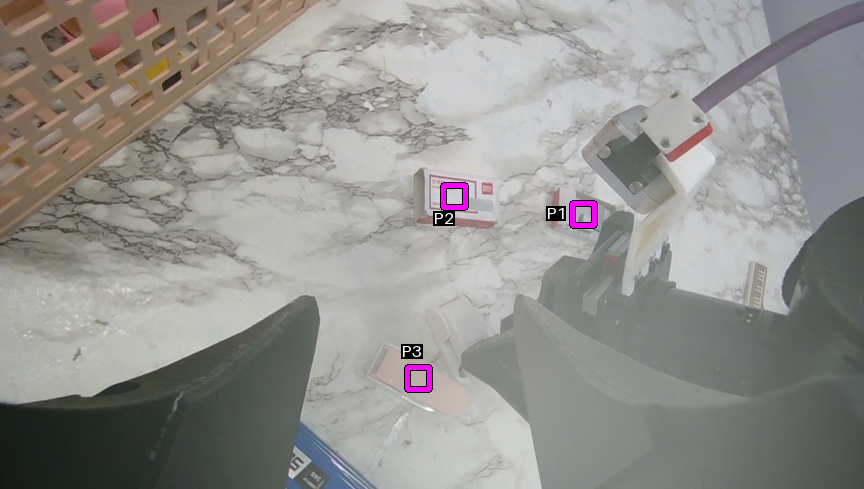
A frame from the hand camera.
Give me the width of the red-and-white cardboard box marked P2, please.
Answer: Best guess: 41 millimetres.
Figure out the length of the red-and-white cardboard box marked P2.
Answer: I'd put the red-and-white cardboard box marked P2 at 69 millimetres.
